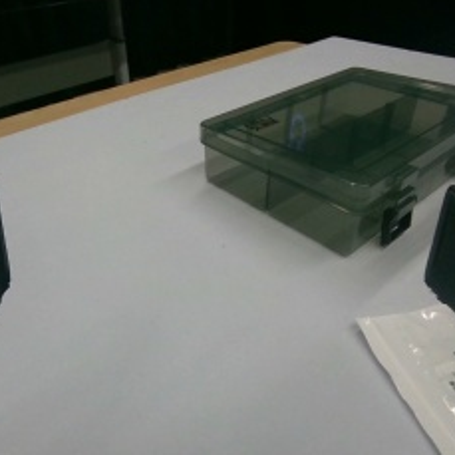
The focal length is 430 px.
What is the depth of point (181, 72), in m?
0.63
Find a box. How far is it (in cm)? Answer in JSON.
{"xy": [340, 150], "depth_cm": 32.5}
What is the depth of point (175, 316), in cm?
22.3
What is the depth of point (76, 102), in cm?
54.5
